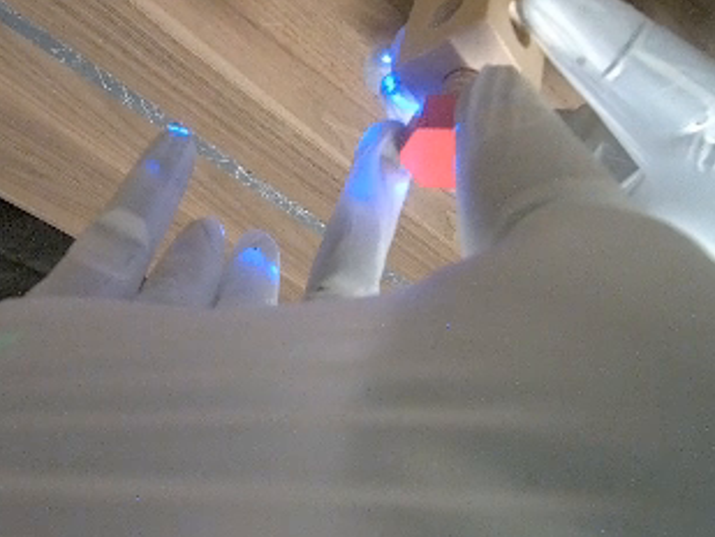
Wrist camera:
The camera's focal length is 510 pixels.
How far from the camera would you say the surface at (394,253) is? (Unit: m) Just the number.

0.483

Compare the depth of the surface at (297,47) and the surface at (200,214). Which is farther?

surface at (200,214)

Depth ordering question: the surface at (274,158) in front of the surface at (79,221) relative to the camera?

Yes

